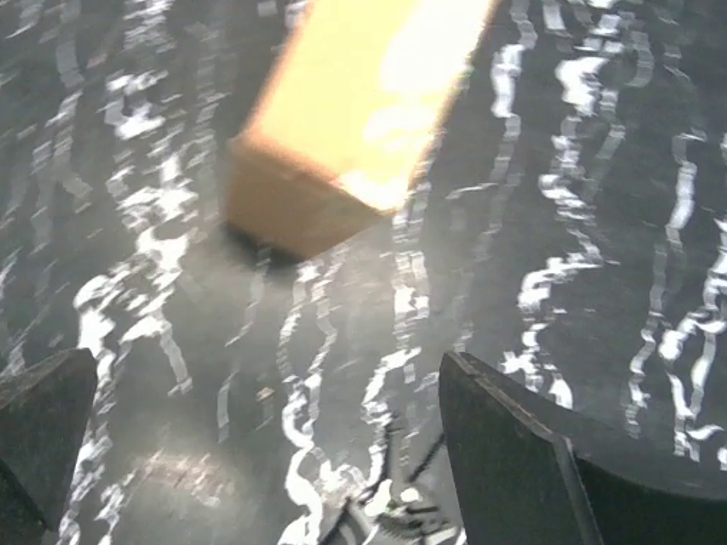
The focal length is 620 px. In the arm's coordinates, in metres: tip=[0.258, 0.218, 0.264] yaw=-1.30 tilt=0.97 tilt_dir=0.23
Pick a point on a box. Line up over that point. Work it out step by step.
Box: pixel (329, 148)
Going straight down, the gripper lands at: (253, 356)
Gap right in the image ≈ 0.025 m
Gap up in the image ≈ 0.074 m
Image right, in the arm's axes = (cos(yaw), sin(yaw)) = (cos(-1.30), sin(-1.30)) = (0.267, -0.964)
Image up, in the arm's axes = (-sin(yaw), cos(yaw)) = (0.964, 0.267)
Move = gap right * image right + gap up * image up = 0.025 * (0.267, -0.964) + 0.074 * (0.964, 0.267) = (0.078, -0.004) m
Target = tip + move = (0.258, 0.218) + (0.078, -0.004) = (0.336, 0.214) m
Length of the move = sqrt(0.078^2 + (-0.004)^2) = 0.078 m
Lined up before the move (within 0.02 m)? 0.078 >= 0.02, so no
